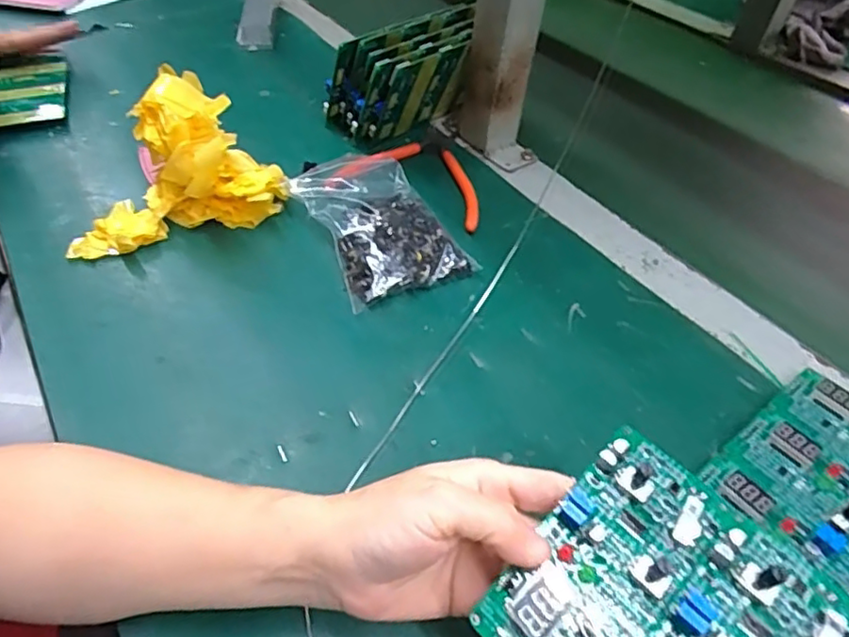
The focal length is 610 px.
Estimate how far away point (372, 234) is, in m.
0.48
